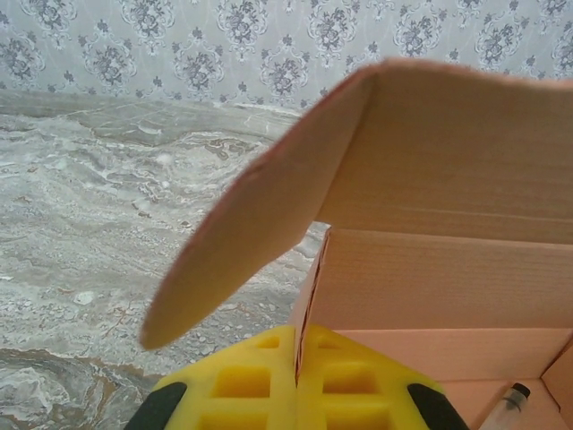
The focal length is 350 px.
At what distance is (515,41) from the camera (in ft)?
1.573

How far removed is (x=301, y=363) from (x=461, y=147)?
0.166ft

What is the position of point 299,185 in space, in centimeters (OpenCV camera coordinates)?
(0.1, -0.5, 5.9)

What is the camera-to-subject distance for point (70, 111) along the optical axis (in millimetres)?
415

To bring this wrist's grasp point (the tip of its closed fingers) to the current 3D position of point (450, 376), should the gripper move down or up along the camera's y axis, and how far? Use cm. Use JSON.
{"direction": "down", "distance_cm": 4.7}

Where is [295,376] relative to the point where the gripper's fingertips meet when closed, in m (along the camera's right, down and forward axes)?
(-0.001, -0.005, -0.028)

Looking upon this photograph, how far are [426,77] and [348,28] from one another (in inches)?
18.47

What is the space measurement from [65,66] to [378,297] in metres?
0.524

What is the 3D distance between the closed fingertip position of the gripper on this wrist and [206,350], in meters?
0.110

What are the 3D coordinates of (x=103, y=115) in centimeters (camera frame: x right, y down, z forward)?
(-22.3, -11.9, 41.4)

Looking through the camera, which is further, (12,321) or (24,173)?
(24,173)

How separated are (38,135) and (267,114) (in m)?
0.255

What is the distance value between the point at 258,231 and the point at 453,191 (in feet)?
0.140

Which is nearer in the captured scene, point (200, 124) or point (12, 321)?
point (12, 321)

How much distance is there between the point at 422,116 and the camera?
0.055 metres

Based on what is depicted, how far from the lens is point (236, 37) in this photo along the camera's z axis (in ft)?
1.489

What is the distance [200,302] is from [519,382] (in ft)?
0.636

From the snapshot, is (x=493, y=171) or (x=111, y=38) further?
(x=111, y=38)

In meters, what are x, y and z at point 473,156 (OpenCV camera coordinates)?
(0.033, -0.011, 0.064)

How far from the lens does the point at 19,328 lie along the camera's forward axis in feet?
0.611

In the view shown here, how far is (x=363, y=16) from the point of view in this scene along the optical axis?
45.0 centimetres

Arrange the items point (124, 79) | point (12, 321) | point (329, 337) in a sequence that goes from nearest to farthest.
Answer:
point (329, 337) < point (12, 321) < point (124, 79)

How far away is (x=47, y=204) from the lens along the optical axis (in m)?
0.272

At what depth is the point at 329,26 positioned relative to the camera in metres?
0.453

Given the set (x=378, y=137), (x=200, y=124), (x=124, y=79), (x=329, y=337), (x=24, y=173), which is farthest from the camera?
(x=124, y=79)

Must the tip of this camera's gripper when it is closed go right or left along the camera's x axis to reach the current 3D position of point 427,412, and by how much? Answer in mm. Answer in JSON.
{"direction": "right", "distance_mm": 20}

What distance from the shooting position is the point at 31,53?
1.474 feet
